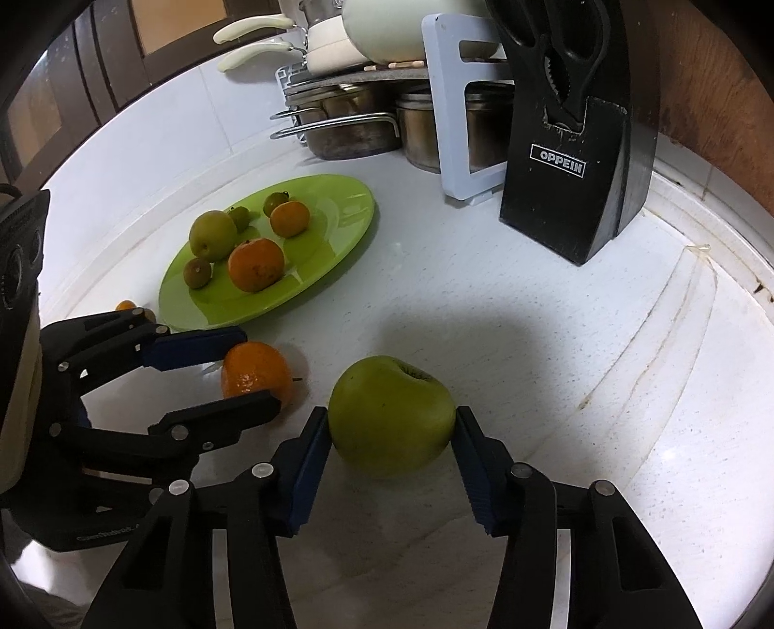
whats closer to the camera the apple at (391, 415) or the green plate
the apple

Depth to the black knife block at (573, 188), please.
approximately 148 millimetres

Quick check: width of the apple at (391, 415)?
approximately 46 millimetres

